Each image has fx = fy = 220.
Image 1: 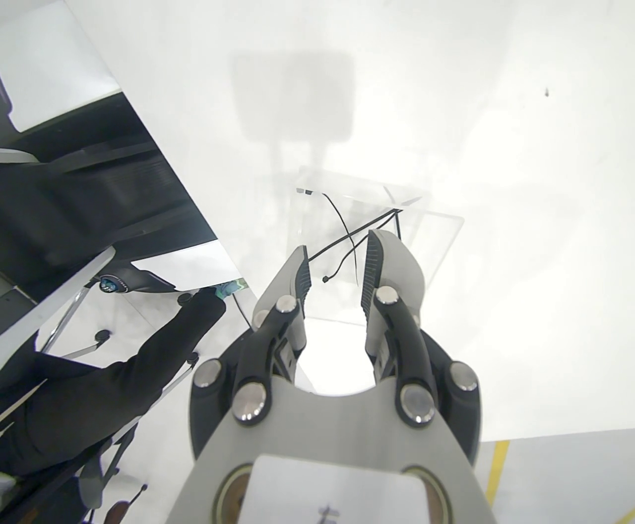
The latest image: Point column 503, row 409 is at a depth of 0.28 m.
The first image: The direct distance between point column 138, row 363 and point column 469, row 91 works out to 0.95 m.
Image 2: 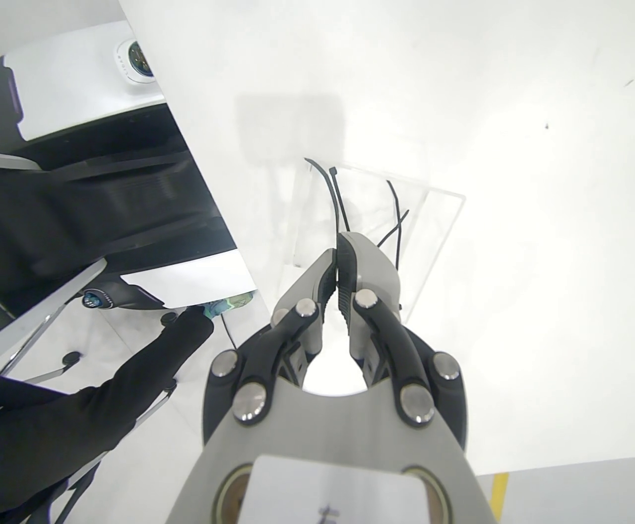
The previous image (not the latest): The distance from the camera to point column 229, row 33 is 0.12 m.
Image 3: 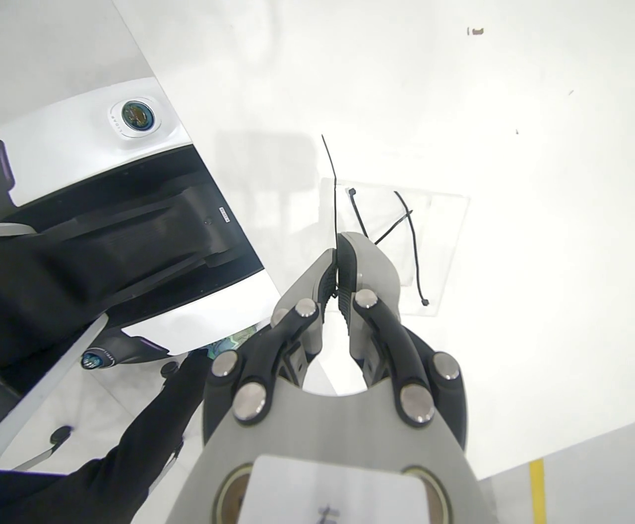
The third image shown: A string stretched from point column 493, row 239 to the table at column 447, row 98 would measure 0.13 m.
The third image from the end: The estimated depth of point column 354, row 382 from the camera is 0.26 m.
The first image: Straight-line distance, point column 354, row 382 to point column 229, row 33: 0.32 m.
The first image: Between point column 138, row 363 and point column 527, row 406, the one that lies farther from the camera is point column 138, row 363.
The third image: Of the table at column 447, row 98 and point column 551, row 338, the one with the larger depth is point column 551, row 338.
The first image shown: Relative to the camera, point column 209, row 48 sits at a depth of 0.12 m.
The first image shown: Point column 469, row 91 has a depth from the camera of 0.12 m.
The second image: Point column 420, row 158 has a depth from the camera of 0.15 m.
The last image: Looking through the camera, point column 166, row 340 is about 0.55 m away.
